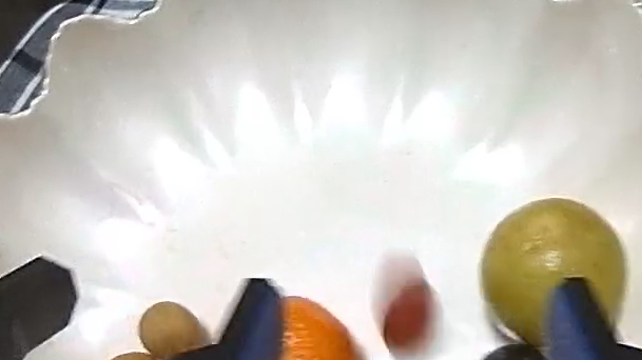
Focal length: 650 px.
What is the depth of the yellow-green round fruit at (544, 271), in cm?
19.8
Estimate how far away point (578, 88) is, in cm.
23.6
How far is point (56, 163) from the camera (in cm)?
23.4
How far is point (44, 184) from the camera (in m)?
0.229
